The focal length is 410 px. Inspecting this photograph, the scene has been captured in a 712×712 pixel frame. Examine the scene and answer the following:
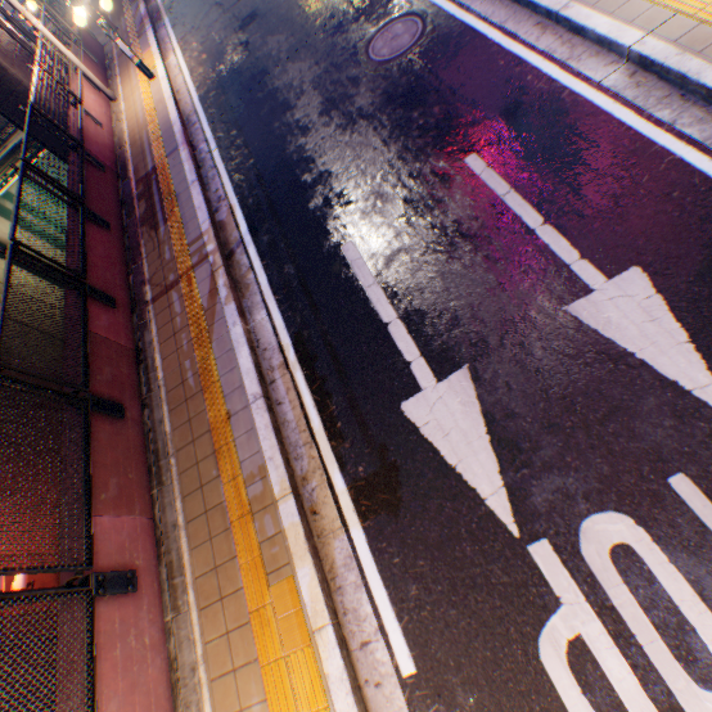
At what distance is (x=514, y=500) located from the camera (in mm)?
4104

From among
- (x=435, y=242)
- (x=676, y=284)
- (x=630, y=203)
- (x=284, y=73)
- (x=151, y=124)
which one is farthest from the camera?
(x=151, y=124)

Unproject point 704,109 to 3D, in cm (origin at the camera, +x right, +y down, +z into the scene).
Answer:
(384, -272, 466)

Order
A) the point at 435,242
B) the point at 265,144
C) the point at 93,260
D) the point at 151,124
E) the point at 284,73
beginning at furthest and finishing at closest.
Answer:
the point at 151,124, the point at 284,73, the point at 265,144, the point at 93,260, the point at 435,242

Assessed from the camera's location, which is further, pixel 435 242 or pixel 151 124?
pixel 151 124

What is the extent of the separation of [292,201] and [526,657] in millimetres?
6879

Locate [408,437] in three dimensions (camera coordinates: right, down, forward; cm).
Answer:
(58, 93, 477)

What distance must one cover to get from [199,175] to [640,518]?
30.8 ft

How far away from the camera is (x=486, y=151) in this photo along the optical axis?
5.75 meters

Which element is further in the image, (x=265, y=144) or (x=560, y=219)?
(x=265, y=144)

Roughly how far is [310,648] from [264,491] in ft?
5.50

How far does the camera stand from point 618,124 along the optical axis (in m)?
5.05

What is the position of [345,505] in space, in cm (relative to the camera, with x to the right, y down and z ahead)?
(-14, 172, 479)

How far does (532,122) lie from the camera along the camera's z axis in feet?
18.3

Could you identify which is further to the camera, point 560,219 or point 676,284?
point 560,219

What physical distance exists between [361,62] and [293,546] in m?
8.45

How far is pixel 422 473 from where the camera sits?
4.56 metres

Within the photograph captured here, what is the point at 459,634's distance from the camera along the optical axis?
391 centimetres

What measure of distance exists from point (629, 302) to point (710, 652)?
294cm

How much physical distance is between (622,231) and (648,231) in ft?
0.74

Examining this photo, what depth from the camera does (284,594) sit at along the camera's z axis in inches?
177

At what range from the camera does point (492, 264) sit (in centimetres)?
509

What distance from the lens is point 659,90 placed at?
496 cm
